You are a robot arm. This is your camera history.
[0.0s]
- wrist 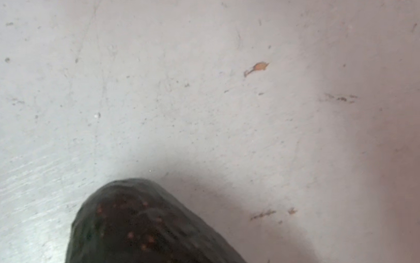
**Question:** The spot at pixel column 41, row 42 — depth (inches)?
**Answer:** 5.8 inches

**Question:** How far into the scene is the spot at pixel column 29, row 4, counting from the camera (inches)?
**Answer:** 6.0 inches

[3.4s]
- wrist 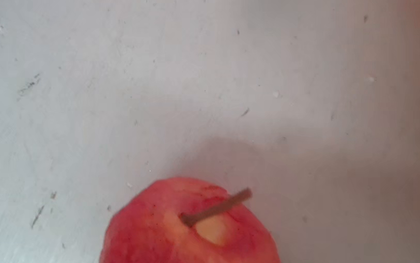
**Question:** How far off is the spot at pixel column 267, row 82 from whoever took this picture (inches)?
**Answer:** 5.5 inches

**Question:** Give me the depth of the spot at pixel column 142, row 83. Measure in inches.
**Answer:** 5.7 inches

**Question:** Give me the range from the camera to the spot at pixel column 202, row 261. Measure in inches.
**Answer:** 3.5 inches

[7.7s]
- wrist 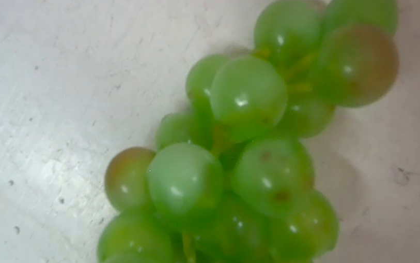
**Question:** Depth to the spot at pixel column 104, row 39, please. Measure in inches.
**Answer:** 4.4 inches

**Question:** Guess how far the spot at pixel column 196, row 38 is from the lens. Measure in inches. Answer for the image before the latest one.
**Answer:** 5.7 inches

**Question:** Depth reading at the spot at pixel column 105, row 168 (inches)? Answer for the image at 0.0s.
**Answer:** 5.4 inches

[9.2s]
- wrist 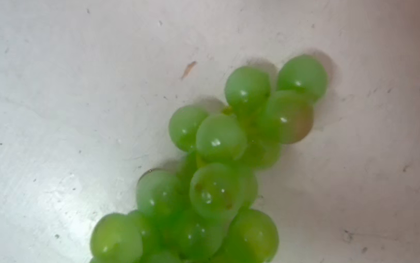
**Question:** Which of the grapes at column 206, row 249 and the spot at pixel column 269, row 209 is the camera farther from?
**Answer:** the spot at pixel column 269, row 209

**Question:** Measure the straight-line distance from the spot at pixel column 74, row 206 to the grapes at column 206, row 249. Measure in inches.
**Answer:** 2.8 inches

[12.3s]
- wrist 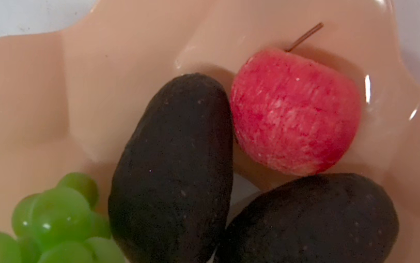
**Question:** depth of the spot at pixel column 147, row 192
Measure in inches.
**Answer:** 5.8 inches

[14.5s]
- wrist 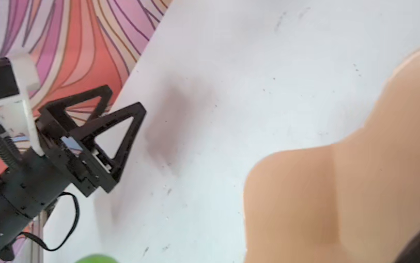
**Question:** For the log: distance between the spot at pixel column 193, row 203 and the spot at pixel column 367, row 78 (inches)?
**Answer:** 7.3 inches

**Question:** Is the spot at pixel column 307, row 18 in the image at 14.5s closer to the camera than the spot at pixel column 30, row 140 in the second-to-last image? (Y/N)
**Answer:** N

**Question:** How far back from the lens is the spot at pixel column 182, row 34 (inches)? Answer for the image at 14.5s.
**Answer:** 21.2 inches

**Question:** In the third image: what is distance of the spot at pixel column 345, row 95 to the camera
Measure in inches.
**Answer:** 3.4 inches

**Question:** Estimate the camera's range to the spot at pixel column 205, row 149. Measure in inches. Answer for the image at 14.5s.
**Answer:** 14.5 inches

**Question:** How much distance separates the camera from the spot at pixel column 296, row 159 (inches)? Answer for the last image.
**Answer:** 7.7 inches

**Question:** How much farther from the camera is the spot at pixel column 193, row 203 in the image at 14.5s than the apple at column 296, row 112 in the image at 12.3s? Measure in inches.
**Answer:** 7.7 inches

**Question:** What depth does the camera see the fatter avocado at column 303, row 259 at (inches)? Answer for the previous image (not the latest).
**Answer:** 5.5 inches

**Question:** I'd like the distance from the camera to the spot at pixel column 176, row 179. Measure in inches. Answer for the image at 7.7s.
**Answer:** 3.0 inches

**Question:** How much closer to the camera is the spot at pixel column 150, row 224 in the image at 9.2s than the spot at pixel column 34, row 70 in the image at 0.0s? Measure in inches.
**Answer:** 0.8 inches

